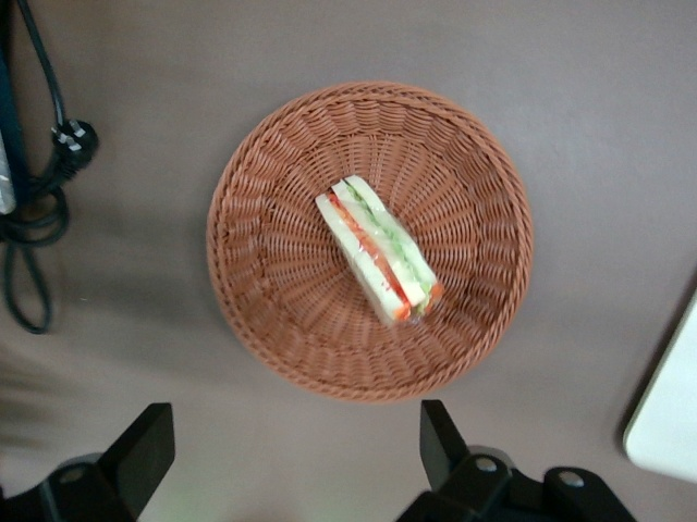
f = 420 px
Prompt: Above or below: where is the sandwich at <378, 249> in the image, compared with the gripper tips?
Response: above

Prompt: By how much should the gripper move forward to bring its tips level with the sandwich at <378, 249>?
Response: 0.179 m

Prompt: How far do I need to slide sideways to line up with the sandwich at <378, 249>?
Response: 0.034 m right

